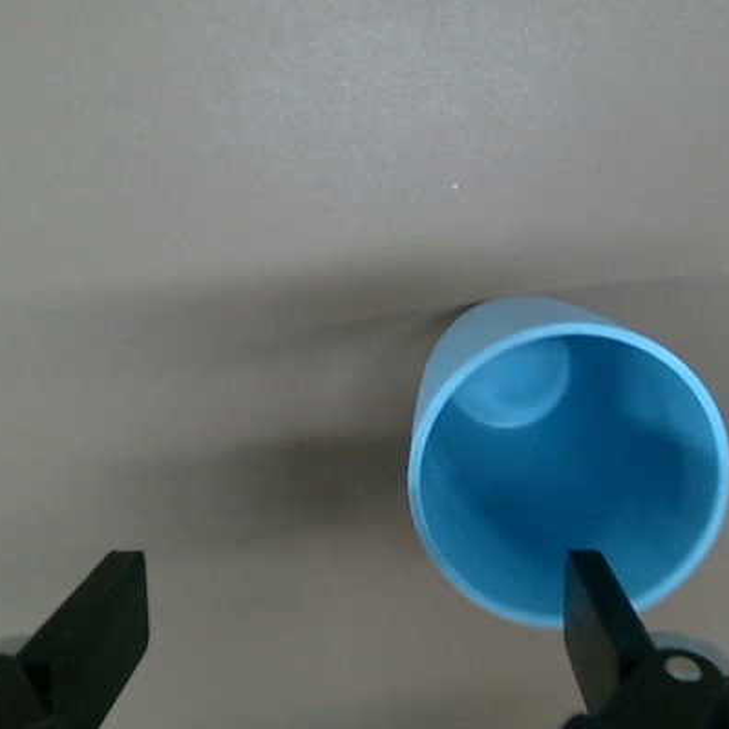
Which way must you shift to be aligned with the blue cup seen at (569, 435): left or right?
Right
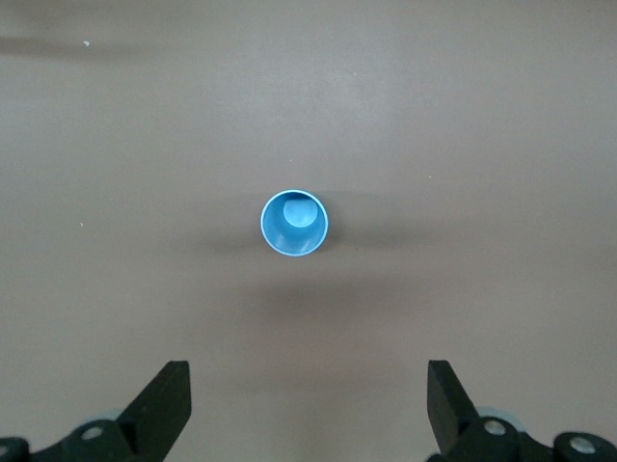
Which way must you shift to be aligned with the blue cup seen at (294, 217): left or right?
Left
